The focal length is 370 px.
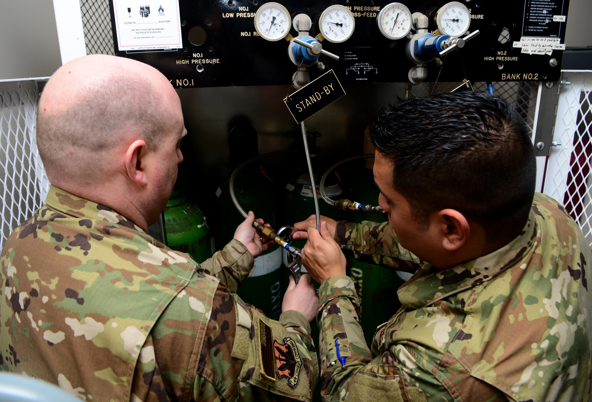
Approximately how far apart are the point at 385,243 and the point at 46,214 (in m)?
0.81

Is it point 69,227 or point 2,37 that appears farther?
point 2,37

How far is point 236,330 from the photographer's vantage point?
65 centimetres

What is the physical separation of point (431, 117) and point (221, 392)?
595 mm

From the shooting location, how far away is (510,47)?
0.97 m

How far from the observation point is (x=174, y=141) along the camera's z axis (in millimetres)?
733

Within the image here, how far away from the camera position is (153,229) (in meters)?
1.01

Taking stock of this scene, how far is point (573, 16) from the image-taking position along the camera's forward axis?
68.1 inches

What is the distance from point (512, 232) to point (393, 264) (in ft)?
1.45

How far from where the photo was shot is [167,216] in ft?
3.79

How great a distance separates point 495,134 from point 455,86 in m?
0.84

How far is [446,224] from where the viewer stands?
66 centimetres

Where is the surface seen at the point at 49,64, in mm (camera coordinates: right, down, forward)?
(-890, -492, 1340)

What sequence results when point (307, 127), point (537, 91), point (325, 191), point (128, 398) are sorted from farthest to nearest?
point (307, 127)
point (325, 191)
point (537, 91)
point (128, 398)

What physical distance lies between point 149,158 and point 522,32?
38.6 inches

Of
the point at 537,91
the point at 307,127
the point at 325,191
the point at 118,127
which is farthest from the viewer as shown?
the point at 307,127

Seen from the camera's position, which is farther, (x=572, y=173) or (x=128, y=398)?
(x=572, y=173)

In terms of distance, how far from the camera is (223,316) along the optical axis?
638mm

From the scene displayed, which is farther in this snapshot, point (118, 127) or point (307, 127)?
point (307, 127)

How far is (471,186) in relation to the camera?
0.61 m

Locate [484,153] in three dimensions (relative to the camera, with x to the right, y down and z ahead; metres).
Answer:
(0.30, -0.08, 0.60)

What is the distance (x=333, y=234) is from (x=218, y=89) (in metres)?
0.74

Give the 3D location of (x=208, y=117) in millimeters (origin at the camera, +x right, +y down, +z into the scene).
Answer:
(-345, -329, 1469)
